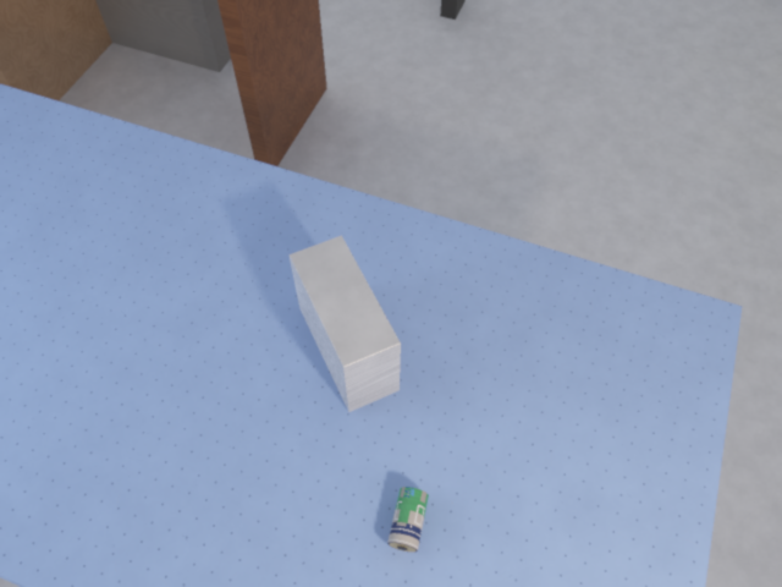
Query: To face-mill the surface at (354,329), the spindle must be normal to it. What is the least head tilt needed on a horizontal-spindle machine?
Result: 90 degrees
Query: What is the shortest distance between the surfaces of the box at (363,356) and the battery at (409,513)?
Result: 114mm
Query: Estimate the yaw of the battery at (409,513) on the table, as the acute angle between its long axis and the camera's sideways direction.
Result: 77 degrees
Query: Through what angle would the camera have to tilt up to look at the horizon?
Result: 58 degrees
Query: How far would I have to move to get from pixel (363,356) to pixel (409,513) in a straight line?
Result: 175mm
